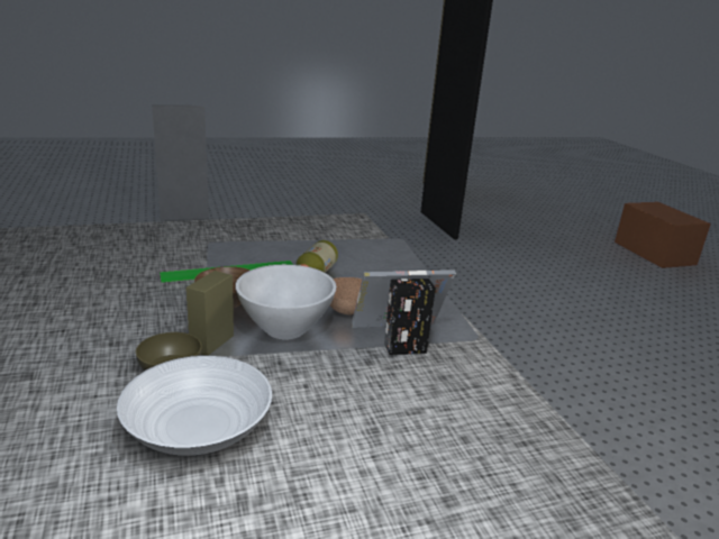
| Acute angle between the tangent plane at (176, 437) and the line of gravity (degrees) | 89 |
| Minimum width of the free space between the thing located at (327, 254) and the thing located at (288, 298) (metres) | 0.081 |
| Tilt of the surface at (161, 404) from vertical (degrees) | 56 |
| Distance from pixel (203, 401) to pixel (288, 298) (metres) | 0.262 |
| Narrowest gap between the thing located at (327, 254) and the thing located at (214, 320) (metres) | 0.200 |
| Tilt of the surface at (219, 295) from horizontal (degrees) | 90 |
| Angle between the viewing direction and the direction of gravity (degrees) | 66 |
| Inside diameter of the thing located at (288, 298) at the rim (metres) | 0.143 |
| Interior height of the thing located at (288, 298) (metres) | 0.077 |
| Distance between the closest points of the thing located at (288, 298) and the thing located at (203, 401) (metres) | 0.095 |
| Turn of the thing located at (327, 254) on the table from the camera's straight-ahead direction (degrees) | 17 |
